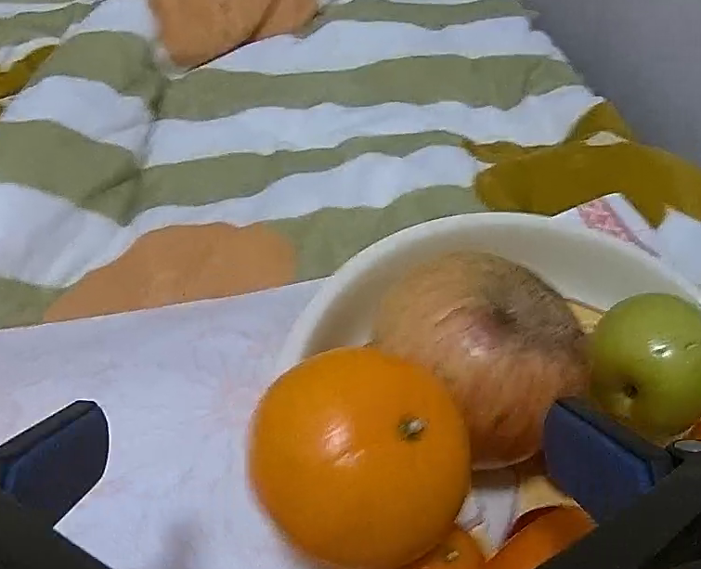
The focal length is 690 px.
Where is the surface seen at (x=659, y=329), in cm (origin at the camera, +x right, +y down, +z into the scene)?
(11.0, 1.7, 23.0)

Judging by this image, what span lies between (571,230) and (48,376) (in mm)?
219

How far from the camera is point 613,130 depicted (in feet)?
2.037

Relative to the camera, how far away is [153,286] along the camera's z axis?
0.468 meters

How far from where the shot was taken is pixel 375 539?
0.527 ft

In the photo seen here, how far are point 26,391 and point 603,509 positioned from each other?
20.5 centimetres

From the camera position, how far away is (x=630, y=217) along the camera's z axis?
1.165 feet

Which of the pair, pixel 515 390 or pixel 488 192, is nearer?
pixel 515 390

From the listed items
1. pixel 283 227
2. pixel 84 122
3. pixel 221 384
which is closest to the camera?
pixel 221 384

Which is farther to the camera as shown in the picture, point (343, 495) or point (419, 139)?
point (419, 139)

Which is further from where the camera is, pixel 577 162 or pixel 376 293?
pixel 577 162

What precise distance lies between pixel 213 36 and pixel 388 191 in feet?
1.036

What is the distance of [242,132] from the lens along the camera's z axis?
25.45 inches

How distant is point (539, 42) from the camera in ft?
2.558

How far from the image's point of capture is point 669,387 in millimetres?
224

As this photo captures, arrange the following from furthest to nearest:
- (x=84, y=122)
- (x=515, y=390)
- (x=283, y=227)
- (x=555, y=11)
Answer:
(x=555, y=11), (x=84, y=122), (x=283, y=227), (x=515, y=390)

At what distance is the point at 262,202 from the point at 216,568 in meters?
0.372

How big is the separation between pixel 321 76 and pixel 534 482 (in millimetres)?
563

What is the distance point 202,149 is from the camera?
2.048 ft

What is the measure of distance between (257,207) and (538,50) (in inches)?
16.84

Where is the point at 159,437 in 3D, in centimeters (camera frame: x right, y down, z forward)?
(-6.7, 5.4, 23.3)

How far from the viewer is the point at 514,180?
0.532 metres

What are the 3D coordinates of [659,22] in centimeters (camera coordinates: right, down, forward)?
(41.4, -34.1, 80.8)
